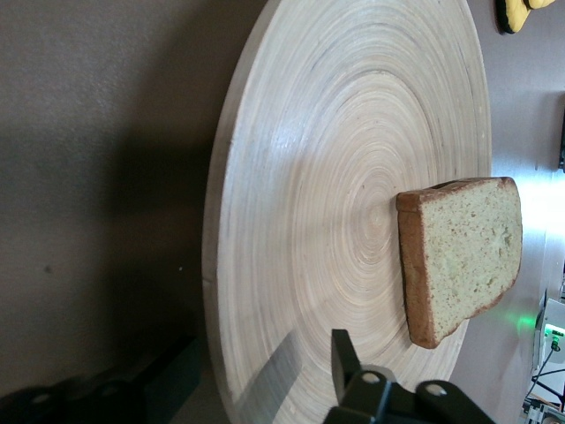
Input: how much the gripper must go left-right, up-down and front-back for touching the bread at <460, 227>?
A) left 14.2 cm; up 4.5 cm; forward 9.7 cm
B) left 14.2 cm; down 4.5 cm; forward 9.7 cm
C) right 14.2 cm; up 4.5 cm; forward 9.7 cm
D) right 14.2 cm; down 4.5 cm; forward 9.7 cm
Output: C) right 14.2 cm; up 4.5 cm; forward 9.7 cm
